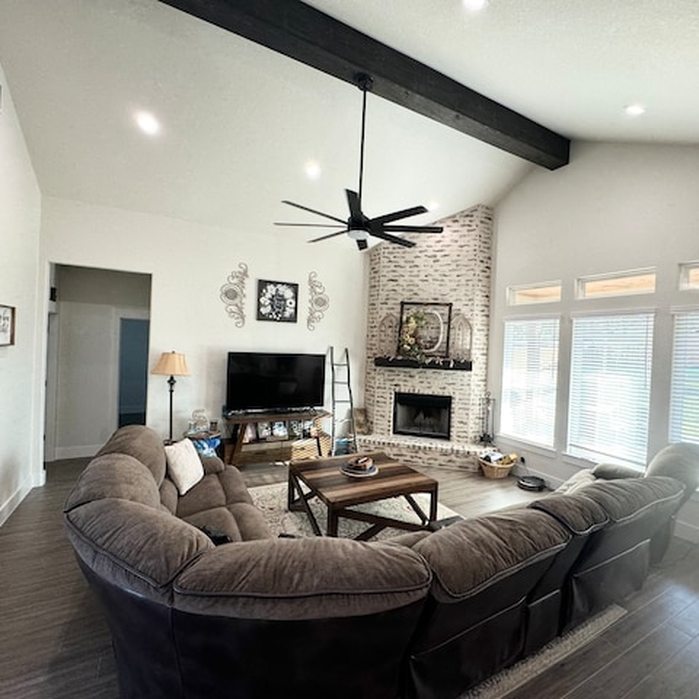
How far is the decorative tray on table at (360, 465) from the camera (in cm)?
348.4
